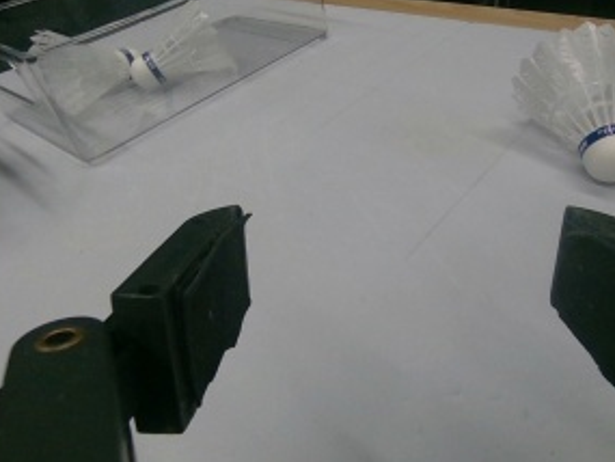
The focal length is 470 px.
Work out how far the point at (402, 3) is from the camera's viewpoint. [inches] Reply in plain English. The point at (402, 3) has a depth from the camera of 18.8 in.
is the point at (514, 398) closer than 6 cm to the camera No.
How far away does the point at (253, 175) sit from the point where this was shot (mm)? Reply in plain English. From the lens, the point at (253, 175) is about 285 mm away.
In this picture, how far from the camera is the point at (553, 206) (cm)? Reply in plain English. The point at (553, 206) has a depth from the camera of 21.8 cm.
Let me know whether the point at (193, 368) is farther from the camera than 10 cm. No.
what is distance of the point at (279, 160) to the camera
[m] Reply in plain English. The point at (279, 160) appears at a camera distance of 0.292 m.
